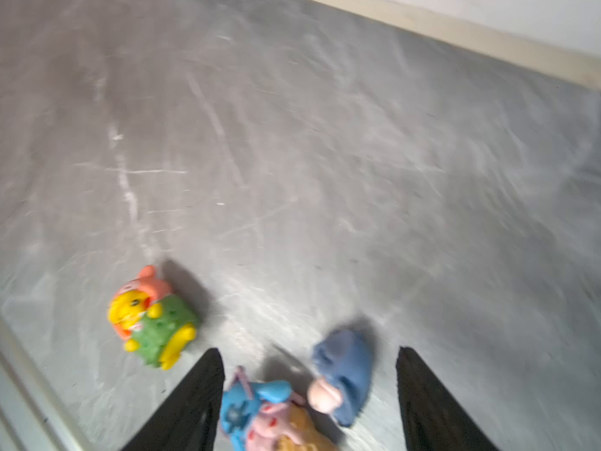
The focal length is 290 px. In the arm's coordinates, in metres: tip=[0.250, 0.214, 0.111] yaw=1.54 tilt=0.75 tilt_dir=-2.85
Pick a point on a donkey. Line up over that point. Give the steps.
Donkey: pixel (342, 376)
Spot straight below the gripper: (354, 320)
Error right in the image ≈ -0.003 m
Error up in the image ≈ -0.023 m
Image right, in the arm's axes = (cos(yaw), sin(yaw)) = (cos(1.54), sin(1.54)) = (0.031, 1.000)
Image up, in the arm's axes = (-sin(yaw), cos(yaw)) = (-1.000, 0.031)
Move = error right · image right + error up · image up = -0.003 · (0.031, 1.000) + (-0.023) · (-1.000, 0.031) = (0.023, -0.004) m
Goal = tip + move = (0.250, 0.214) + (0.023, -0.004) = (0.273, 0.210) m
Distance to move = √(0.023² + (-0.004)²) = 0.023 m
Already lined up (within 0.02 m)? 0.023 ≥ 0.02, so no
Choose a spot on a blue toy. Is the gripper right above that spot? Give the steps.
Blue toy: pixel (258, 413)
Spot straight below the gripper: (354, 320)
Error right in the image ≈ -0.053 m
Error up in the image ≈ -0.045 m
Image right, in the arm's axes = (cos(yaw), sin(yaw)) = (cos(1.54), sin(1.54)) = (0.031, 1.000)
Image up, in the arm's axes = (-sin(yaw), cos(yaw)) = (-1.000, 0.031)
Move = error right · image right + error up · image up = -0.053 · (0.031, 1.000) + (-0.045) · (-1.000, 0.031) = (0.043, -0.054) m
Goal = tip + move = (0.250, 0.214) + (0.043, -0.054) = (0.293, 0.160) m
Distance to move = √(0.043² + (-0.054)²) = 0.069 m
Lined up (within 0.02 m)? 0.069 ≥ 0.02, so no
